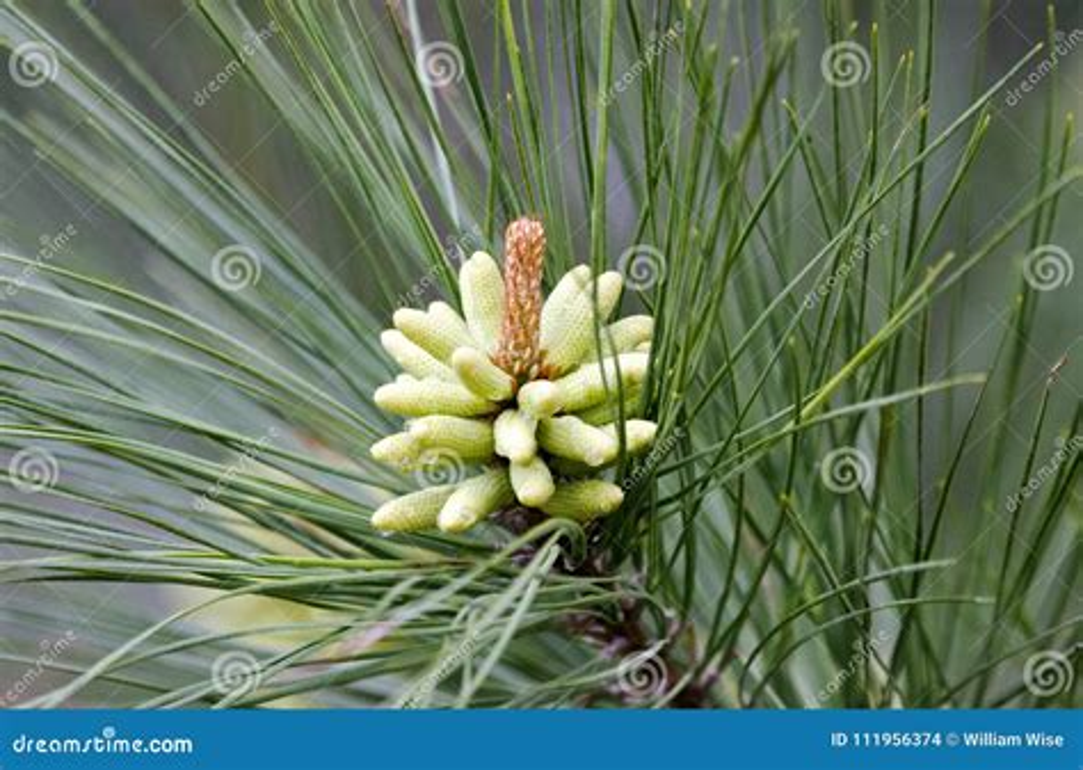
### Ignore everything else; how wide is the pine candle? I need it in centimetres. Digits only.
5.6

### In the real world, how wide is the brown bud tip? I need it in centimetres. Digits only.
0.7

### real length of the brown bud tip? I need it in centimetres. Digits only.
3.1

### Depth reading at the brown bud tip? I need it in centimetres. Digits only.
43.0

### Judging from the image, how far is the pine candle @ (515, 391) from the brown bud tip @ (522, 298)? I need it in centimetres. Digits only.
1.9

